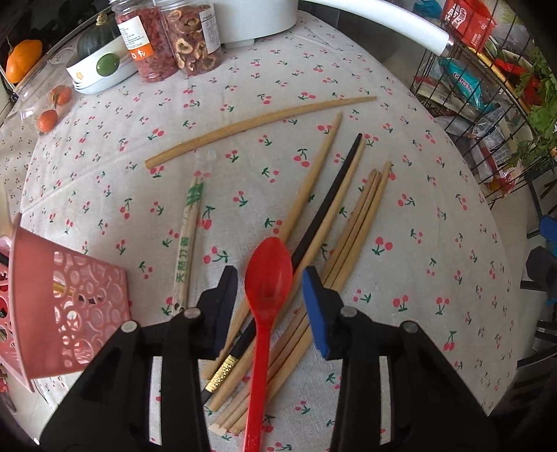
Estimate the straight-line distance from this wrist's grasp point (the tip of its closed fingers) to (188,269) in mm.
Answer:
53

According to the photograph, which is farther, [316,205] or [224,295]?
[316,205]

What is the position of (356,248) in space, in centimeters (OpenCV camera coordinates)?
(5.8, 2.0, 13.3)

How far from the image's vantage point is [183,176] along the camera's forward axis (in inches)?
6.15

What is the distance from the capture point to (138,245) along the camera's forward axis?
0.453ft

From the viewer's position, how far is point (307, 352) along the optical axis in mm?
113

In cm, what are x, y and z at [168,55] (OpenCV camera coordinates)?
(-12.0, -19.5, 17.9)

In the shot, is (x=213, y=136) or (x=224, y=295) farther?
(x=213, y=136)

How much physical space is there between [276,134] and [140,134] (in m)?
0.133

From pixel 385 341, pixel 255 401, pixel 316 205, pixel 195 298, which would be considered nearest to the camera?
pixel 385 341

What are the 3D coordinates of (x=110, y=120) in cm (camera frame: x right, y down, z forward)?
(-19.0, -11.8, 18.4)

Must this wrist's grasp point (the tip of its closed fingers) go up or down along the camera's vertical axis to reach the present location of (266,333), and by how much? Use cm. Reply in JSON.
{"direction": "down", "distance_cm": 2.8}

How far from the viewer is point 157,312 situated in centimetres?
12.2

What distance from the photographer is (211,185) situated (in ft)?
0.503

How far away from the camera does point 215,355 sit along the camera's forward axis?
6.6 centimetres

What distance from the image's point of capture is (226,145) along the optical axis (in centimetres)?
16.5

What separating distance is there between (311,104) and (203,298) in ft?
0.597

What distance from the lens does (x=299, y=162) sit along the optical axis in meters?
0.159

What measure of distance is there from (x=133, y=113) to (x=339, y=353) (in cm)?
27.4

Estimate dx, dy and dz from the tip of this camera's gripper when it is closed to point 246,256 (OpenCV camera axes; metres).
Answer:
(-0.014, -0.011, 0.004)

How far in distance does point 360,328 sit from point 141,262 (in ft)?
0.469

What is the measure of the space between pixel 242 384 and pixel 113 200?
17.6 centimetres

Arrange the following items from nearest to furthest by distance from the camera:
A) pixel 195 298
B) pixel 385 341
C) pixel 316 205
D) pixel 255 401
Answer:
1. pixel 385 341
2. pixel 255 401
3. pixel 195 298
4. pixel 316 205

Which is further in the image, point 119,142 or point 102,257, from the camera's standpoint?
point 119,142

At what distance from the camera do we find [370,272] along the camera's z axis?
129 millimetres

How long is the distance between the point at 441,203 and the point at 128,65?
39.6cm

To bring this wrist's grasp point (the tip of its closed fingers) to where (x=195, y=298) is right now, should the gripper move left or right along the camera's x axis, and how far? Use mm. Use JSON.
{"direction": "left", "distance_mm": 47}
